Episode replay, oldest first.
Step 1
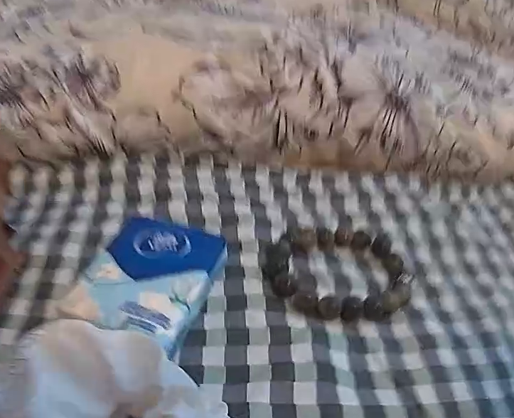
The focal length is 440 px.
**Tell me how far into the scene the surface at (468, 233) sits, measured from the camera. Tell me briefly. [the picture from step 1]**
280mm or so.

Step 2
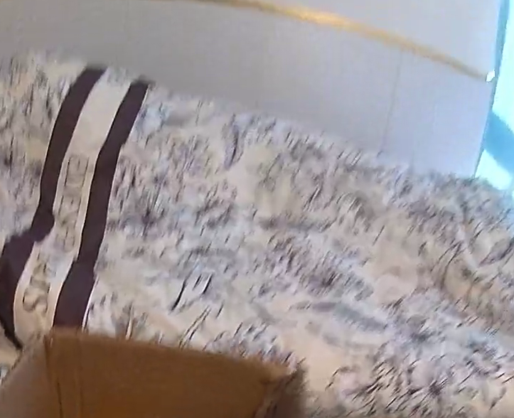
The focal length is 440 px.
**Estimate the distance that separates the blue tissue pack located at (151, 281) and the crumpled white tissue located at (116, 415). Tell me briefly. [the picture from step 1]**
About 74mm.

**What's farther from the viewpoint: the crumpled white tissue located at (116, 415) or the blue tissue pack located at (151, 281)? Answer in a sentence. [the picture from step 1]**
The blue tissue pack is the more distant one.

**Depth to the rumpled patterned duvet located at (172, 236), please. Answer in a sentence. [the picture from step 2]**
I'd estimate 680mm.

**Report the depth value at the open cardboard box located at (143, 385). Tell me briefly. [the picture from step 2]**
Somewhere near 343mm.

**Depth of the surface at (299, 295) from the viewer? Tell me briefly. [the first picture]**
Depth: 211mm.

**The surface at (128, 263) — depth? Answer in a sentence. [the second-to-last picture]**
It's roughly 189mm from the lens.

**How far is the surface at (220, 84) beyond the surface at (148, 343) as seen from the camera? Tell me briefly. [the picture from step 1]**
163mm behind.

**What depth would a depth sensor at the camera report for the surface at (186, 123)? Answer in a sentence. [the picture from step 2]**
That's 806mm.

